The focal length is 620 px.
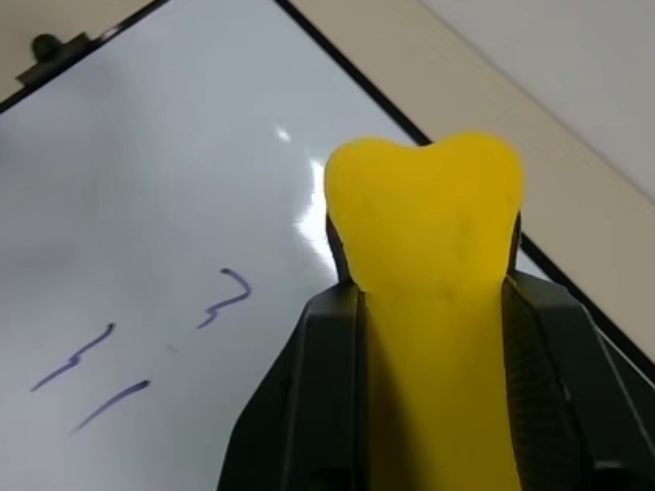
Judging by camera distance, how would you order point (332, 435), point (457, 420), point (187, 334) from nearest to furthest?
1. point (332, 435)
2. point (457, 420)
3. point (187, 334)

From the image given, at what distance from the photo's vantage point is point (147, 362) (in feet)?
0.706

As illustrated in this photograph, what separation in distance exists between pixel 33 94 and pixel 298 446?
0.834ft

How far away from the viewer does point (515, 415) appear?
0.082 m

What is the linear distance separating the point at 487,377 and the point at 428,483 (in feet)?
0.056

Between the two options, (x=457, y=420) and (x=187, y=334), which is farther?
(x=187, y=334)

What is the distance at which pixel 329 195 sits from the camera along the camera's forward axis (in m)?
0.100

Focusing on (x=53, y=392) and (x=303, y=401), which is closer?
(x=303, y=401)

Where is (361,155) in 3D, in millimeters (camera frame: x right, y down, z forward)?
(6, -15, 103)

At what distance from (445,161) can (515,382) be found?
38mm

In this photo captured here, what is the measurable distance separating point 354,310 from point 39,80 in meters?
0.242

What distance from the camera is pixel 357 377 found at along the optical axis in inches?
2.71

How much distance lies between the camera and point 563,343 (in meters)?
0.070

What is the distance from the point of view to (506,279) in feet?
0.294

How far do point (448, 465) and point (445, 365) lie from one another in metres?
0.014

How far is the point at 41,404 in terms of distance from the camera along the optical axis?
0.220m

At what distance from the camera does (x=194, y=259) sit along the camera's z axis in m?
0.224

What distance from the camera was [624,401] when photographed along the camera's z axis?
2.50 inches

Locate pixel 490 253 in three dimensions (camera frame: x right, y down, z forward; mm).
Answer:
(25, 1, 92)

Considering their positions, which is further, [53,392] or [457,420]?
[53,392]

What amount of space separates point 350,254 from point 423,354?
1.9 centimetres

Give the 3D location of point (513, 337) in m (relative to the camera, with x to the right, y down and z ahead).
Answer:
(0.026, 0.013, 0.083)

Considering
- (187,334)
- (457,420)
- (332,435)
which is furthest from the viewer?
(187,334)
